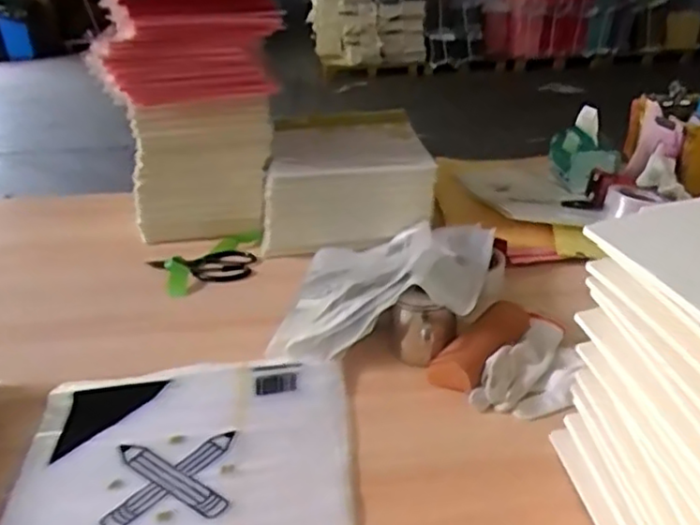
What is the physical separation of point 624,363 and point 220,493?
1.292ft

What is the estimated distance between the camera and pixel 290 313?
0.90 metres

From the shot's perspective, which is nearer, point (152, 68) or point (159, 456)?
point (159, 456)

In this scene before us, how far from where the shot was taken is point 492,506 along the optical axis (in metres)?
0.64

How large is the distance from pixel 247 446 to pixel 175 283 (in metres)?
0.39

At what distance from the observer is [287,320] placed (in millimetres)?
898

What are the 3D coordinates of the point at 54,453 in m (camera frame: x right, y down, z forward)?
(-0.302, 0.196, 0.712)

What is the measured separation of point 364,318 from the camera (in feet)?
2.60

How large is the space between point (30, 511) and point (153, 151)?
0.60 meters

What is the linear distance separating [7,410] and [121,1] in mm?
612

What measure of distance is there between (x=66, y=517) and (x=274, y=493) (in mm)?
189

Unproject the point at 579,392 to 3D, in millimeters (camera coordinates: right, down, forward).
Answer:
(233, 132, 675)

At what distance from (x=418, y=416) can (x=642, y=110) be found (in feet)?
2.94

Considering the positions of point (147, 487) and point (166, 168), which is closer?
point (147, 487)

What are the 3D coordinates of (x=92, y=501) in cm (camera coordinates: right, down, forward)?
(-24.2, 22.4, 65.0)

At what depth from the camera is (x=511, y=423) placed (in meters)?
0.72

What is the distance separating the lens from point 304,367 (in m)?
0.81

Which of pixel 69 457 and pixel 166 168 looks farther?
pixel 166 168

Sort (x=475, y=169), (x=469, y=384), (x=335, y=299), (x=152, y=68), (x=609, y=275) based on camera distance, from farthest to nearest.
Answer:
(x=475, y=169), (x=152, y=68), (x=335, y=299), (x=469, y=384), (x=609, y=275)

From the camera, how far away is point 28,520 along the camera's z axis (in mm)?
640

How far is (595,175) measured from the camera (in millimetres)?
1172

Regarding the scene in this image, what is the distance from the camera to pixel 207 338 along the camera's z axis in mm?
945

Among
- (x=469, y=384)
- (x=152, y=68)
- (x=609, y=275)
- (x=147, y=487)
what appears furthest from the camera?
(x=152, y=68)
